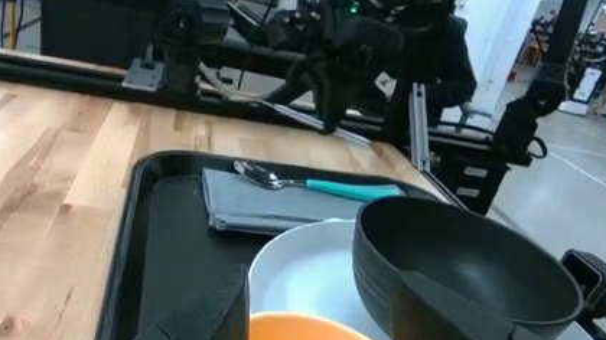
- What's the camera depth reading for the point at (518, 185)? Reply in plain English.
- Depth: 345.3cm.
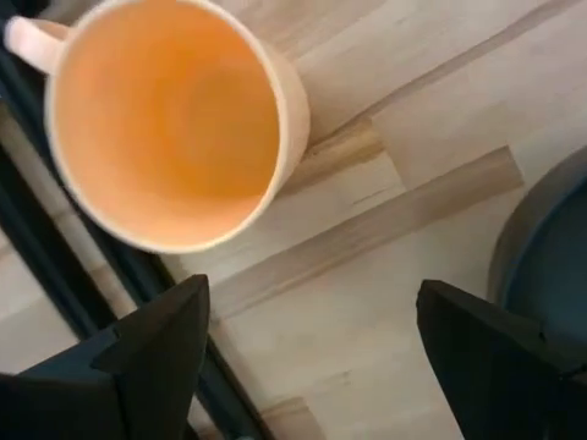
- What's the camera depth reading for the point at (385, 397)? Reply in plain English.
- Depth: 25.2cm.
